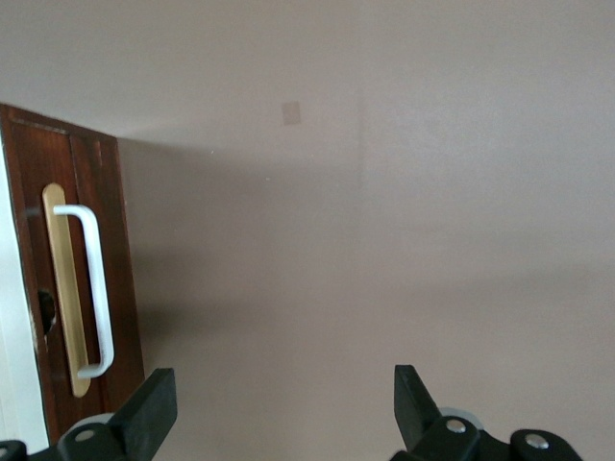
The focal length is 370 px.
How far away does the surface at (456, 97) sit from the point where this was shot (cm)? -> Around 50.6 cm.
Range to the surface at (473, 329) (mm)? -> That's 560 mm.
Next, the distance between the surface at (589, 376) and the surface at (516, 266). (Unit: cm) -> ~22.6 cm
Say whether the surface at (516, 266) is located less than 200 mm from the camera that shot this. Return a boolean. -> false
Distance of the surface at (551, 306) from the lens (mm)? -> Estimated at 563 mm.
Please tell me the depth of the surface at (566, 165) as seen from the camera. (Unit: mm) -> 529 mm.
